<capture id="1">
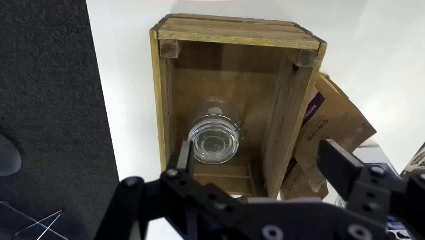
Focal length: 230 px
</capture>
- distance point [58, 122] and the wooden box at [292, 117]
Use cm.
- Around 149.4 cm
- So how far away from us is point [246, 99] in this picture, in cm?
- Around 47.6 cm
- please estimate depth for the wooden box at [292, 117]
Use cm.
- Around 35.5 cm
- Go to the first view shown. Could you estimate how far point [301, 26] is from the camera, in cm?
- Around 36.6 cm
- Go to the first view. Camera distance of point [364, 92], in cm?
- Around 47.0 cm
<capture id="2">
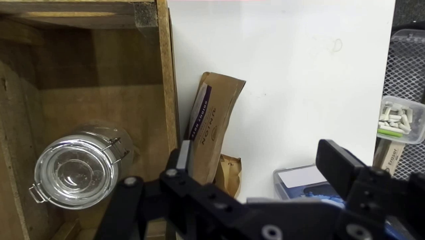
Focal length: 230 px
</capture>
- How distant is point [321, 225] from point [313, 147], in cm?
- Around 38.8 cm
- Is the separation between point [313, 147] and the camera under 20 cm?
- No
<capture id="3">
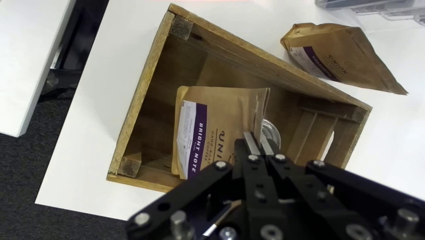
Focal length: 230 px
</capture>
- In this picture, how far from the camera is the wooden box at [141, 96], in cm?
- Around 26.3 cm
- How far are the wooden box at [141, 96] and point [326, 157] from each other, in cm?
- Around 34.1 cm
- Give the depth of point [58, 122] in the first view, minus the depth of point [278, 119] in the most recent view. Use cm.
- 91.4 cm
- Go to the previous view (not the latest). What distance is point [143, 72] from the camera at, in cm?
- Around 36.4 cm
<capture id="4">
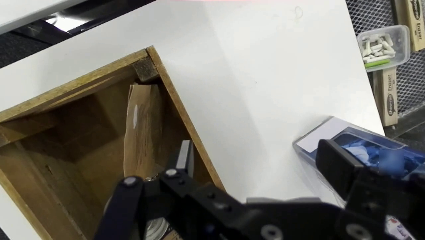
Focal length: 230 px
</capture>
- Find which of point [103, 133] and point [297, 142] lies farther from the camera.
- Point [297, 142]
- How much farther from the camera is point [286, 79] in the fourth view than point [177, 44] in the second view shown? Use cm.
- 7.7 cm
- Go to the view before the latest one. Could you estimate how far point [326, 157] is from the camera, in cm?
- Around 41.3 cm
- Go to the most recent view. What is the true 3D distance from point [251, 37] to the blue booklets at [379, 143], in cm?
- Around 27.9 cm
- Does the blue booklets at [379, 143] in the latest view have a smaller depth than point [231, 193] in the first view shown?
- Yes
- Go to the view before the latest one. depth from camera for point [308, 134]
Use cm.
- Around 46.9 cm
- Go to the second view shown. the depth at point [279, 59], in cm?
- Around 39.0 cm
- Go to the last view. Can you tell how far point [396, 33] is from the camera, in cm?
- Around 54.4 cm
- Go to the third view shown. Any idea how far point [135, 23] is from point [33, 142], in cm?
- Around 98.3 cm
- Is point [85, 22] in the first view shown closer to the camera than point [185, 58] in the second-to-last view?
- No
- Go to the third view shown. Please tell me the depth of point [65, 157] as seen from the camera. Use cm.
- Around 38.3 cm
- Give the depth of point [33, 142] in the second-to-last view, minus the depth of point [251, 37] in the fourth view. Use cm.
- 61.8 cm
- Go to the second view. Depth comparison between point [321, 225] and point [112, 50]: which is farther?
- Point [112, 50]
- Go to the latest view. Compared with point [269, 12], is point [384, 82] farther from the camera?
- Yes
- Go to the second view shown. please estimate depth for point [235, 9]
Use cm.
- Around 36.6 cm
